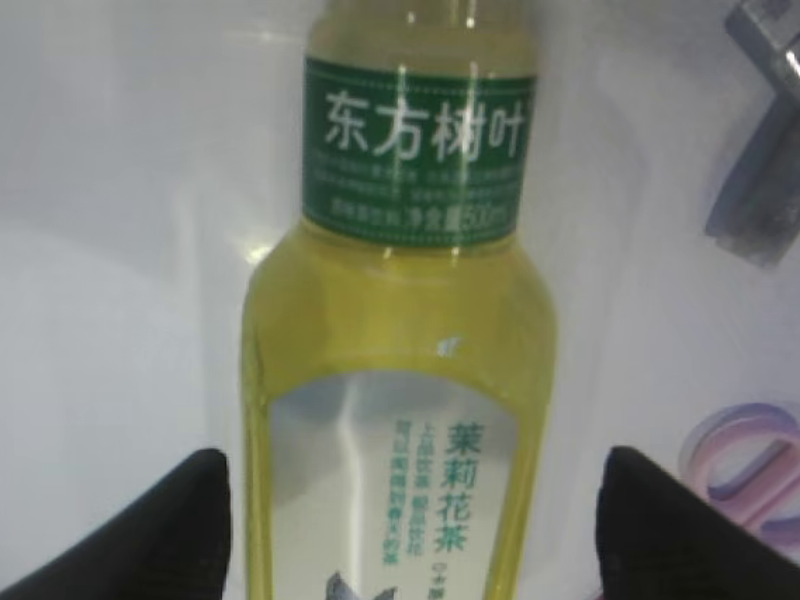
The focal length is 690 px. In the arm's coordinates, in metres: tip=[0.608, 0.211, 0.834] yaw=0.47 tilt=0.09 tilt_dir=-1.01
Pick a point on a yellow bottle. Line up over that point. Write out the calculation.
Yellow bottle: at (400, 322)
Where the gripper would land: (417, 506)
Gap right in the picture: about -0.003 m
Gap up in the picture: about 0.034 m
Picture right, in the arm's axes = (cos(yaw), sin(yaw)) = (cos(0.47), sin(0.47)) = (0.892, 0.453)
Picture up, in the arm's axes = (-sin(yaw), cos(yaw)) = (-0.453, 0.892)
Move = gap right * picture right + gap up * picture up = -0.003 * (0.892, 0.453) + 0.034 * (-0.453, 0.892) = (-0.018, 0.029) m
New position = tip + move = (0.608, 0.211) + (-0.018, 0.029) = (0.590, 0.240) m
Distance to move = sqrt((-0.018)^2 + 0.029^2) = 0.034 m
Lined up to begin with (within 0.02 m)? 0.034 >= 0.02, so no
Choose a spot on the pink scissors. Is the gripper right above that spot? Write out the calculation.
Pink scissors: at (790, 464)
Where the gripper would land: (417, 506)
Gap right in the picture: about 0.108 m
Gap up in the picture: about -0.040 m, ignoring height (the point only appears above the landing spot because of the viewpoint)
Picture right, in the arm's axes = (cos(yaw), sin(yaw)) = (cos(0.47), sin(0.47)) = (0.892, 0.453)
Picture up, in the arm's axes = (-sin(yaw), cos(yaw)) = (-0.453, 0.892)
Move = gap right * picture right + gap up * picture up = 0.108 * (0.892, 0.453) + (-0.040) * (-0.453, 0.892) = (0.114, 0.013) m
New position = tip + move = (0.608, 0.211) + (0.114, 0.013) = (0.722, 0.224) m
Distance to move = sqrt(0.114^2 + 0.013^2) = 0.115 m
Lined up (within 0.02 m)? 0.115 >= 0.02, so no
